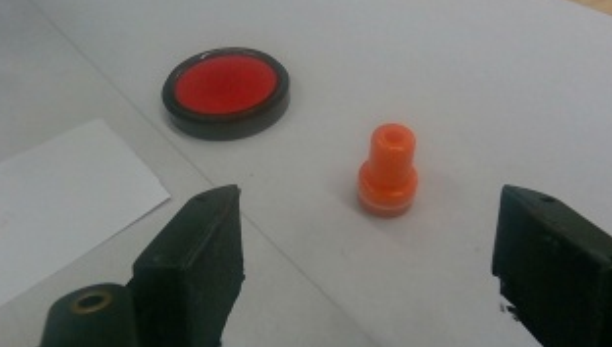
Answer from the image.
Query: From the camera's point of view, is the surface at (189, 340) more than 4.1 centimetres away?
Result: Yes.
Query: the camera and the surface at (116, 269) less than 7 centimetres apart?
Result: No.
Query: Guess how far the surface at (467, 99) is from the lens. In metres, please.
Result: Its depth is about 0.241 metres.
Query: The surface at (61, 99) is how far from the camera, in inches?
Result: Somewhere near 10.1 inches.
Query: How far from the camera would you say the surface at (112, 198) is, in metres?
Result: About 0.202 metres.
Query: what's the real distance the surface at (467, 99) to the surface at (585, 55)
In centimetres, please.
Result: The distance is about 9.6 centimetres.
